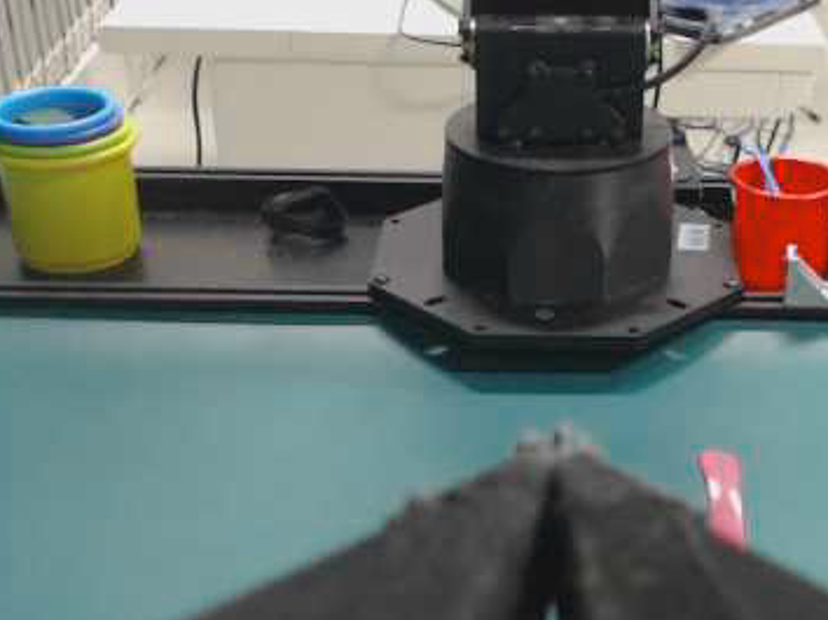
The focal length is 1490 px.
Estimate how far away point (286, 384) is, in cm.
75.3
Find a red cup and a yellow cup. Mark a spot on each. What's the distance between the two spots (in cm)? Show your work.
Red cup: pixel (784, 214), depth ≈ 83.8 cm
Yellow cup: pixel (61, 190), depth ≈ 82.4 cm
Difference in the image plane ≈ 40.3 cm
Depth difference = 83.8 - 82.4 = 1.4 cm
Distance = √(difference in the image plane² + depth difference²) = √(40.3² + 1.4²) = 40.3 cm
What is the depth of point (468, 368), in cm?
77.1
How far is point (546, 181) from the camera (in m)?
0.73
